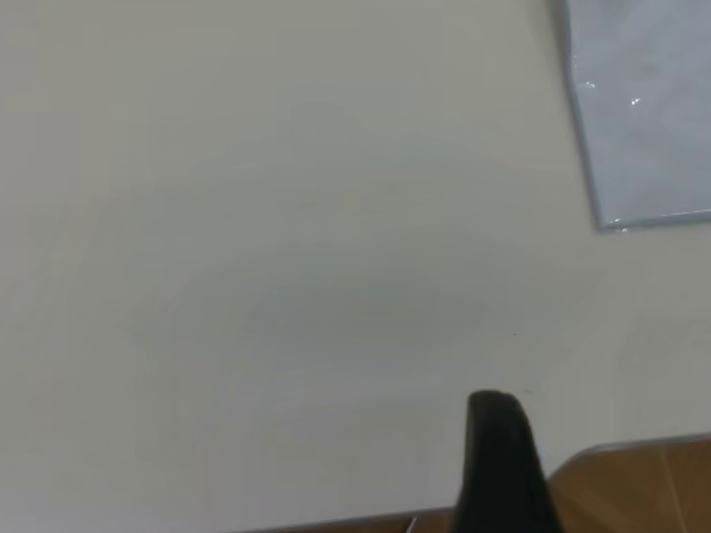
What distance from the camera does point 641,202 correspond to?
1.620ft

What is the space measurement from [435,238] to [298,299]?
0.09 meters

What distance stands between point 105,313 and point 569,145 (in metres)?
0.31

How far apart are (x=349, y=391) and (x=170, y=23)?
0.983ft

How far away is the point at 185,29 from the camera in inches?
22.30

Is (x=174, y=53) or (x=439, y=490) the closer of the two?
(x=439, y=490)

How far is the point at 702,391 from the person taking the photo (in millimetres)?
443

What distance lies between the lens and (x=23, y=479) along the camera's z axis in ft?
1.44

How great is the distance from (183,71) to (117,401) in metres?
0.23

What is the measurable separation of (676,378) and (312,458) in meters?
0.21

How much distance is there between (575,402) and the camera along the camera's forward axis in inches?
17.45

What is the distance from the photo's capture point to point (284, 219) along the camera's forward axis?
50.1cm

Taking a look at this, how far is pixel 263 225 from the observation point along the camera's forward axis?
1.637 feet

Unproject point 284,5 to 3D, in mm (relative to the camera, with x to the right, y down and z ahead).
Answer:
(-51, -187, 571)

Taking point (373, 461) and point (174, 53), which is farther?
point (174, 53)

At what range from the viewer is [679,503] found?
1.29 meters

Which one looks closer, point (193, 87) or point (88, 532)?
point (88, 532)

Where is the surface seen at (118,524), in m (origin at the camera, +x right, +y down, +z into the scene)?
(-0.126, 0.138, 0.427)

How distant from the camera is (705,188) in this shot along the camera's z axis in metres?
0.50

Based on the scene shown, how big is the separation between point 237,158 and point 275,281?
93mm

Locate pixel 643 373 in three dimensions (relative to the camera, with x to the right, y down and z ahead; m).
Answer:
(0.162, 0.061, 0.449)
